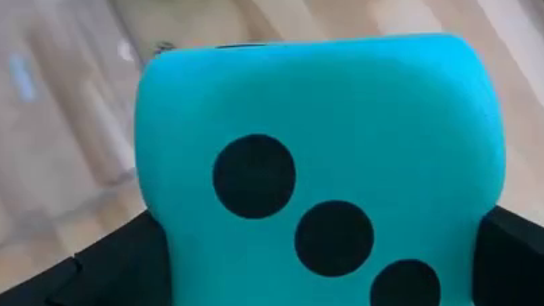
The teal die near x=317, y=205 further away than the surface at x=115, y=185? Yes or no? no
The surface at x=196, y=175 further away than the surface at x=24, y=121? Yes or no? no
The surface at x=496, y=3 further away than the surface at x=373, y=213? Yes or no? yes
